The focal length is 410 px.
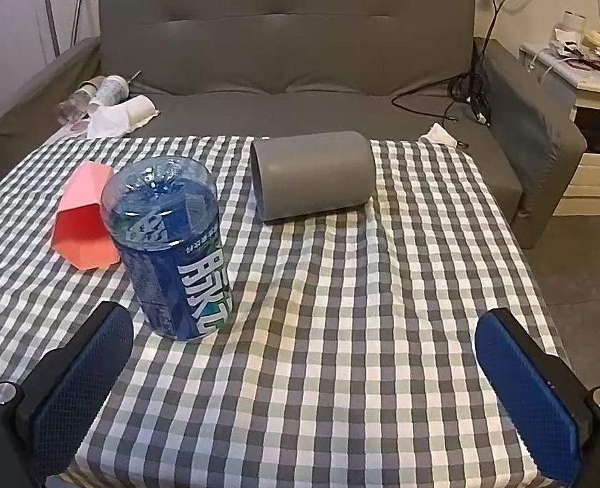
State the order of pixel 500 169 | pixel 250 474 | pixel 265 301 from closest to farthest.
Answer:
pixel 250 474, pixel 265 301, pixel 500 169

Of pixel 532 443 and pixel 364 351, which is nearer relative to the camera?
pixel 532 443

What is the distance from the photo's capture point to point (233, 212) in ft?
1.286

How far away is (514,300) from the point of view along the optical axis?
1.004ft

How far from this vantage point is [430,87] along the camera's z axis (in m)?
1.009

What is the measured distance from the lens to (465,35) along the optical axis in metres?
0.908

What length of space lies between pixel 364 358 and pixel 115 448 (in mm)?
176

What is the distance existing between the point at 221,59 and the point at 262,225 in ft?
2.587

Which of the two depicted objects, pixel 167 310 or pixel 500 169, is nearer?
pixel 167 310

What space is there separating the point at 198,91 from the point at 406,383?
100.6 centimetres

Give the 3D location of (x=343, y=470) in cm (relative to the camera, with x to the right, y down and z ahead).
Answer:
(2.5, 13.5, 21.5)

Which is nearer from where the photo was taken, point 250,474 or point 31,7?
point 250,474

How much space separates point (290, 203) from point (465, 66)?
87.5 cm

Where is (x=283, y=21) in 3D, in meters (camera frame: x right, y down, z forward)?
(-0.041, -0.555, 0.922)

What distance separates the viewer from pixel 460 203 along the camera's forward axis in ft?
1.330

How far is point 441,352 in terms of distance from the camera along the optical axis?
0.273 m

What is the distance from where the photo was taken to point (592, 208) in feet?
3.665

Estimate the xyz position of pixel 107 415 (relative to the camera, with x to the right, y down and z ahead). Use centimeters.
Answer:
(-12.6, 11.7, 23.5)

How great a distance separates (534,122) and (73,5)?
1396 millimetres

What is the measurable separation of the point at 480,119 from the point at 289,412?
905mm

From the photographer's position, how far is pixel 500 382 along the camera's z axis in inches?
3.54

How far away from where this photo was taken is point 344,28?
3.033 feet

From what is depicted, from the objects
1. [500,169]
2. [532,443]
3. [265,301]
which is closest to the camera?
[532,443]
